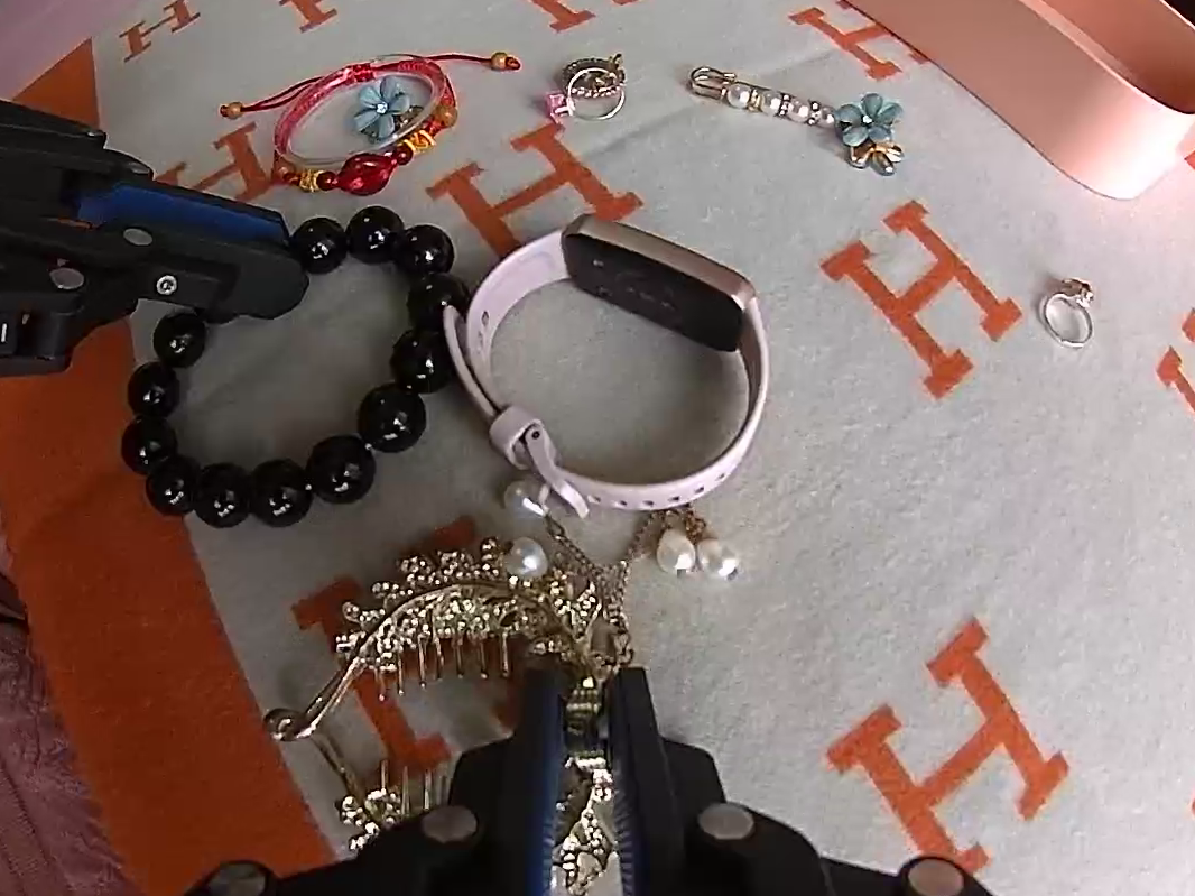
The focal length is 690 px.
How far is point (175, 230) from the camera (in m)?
0.124
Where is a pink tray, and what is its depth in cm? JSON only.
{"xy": [1080, 58], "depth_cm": 13.2}
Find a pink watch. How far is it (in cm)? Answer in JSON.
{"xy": [624, 266], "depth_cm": 13.8}
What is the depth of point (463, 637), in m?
0.133
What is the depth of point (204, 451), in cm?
15.4
